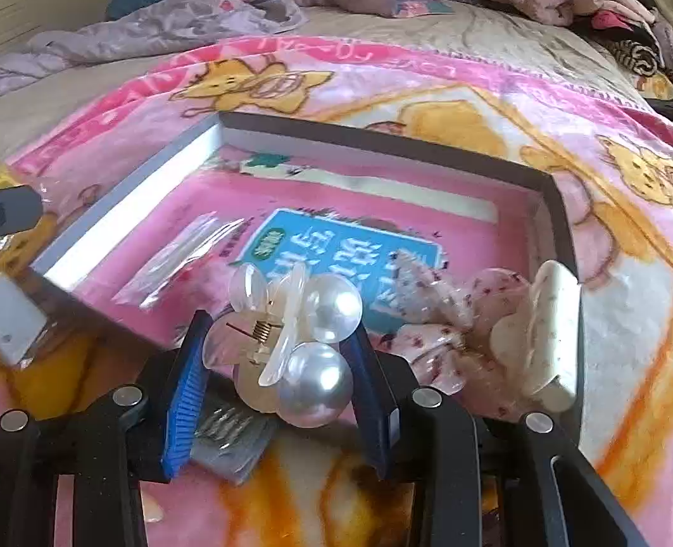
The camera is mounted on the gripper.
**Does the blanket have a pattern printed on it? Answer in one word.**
Yes

**How far back from the lens is the spot near column 445, row 343?**
Around 6.9 inches

**Kindly provide the distance between the spot near column 445, row 343 and the spot at column 527, row 169.**
Around 7.1 inches

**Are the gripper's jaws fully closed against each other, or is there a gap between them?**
Partly open, with a gap

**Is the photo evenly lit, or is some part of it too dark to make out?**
It is lit well enough to make out the main objects, though the picture looks a little soft.

**How far does the pearl hair clip near column 299, row 343 lie from the point of view of this shot?**
Around 3.8 inches

